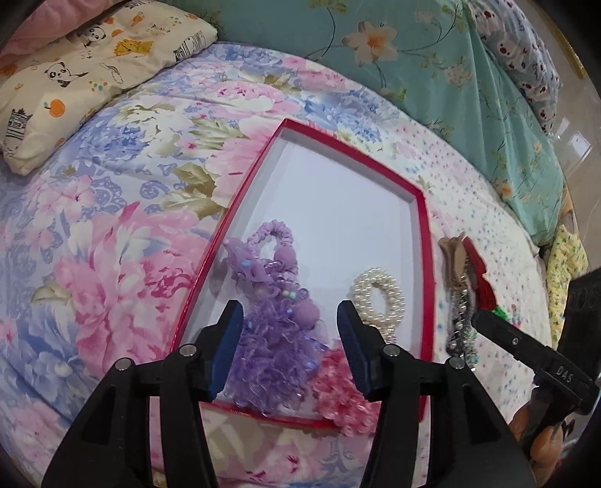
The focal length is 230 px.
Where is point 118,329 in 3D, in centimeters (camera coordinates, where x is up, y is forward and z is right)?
(-5.9, 12.2, -11.9)

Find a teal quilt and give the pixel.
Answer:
[413,49]

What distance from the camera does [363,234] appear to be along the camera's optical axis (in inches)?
9.40

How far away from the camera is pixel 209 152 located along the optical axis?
22.1cm

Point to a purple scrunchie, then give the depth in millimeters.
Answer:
(271,330), 138 millimeters

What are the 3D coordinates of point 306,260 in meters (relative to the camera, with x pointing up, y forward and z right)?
(-0.013, 0.201, 0.015)

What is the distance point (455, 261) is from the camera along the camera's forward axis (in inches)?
9.92

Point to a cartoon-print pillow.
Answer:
(75, 75)

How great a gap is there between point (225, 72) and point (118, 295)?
0.379 meters

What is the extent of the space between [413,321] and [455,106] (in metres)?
0.478

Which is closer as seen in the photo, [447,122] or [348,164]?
[348,164]

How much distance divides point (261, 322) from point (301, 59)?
1.466 ft

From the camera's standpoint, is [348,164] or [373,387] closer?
[373,387]

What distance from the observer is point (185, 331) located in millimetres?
135

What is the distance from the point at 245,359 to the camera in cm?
12.7

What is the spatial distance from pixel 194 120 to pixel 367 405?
33.3cm

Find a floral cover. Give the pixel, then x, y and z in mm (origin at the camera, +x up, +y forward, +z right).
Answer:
(132, 244), at (1, 151, -122)

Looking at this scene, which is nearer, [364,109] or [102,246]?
[102,246]

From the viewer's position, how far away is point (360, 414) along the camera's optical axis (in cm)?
12.1

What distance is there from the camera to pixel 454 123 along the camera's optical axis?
14.97 inches

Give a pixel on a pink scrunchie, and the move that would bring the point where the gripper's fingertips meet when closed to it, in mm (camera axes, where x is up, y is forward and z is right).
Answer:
(338, 390), offset (-60, -4, 32)

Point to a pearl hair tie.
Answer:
(379, 297)

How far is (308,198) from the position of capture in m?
0.235
